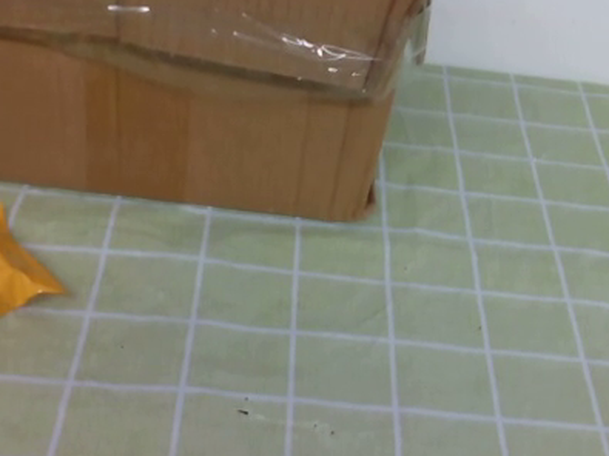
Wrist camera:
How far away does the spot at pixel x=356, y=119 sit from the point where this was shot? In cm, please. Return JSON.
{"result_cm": 46.8}

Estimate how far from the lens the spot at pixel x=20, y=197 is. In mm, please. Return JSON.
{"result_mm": 508}

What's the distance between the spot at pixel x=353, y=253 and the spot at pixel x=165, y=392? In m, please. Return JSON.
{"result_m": 0.136}

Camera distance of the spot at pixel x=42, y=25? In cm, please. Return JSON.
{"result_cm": 43.3}

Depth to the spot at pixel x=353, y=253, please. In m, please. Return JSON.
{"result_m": 0.509}

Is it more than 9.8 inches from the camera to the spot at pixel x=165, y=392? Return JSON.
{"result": true}

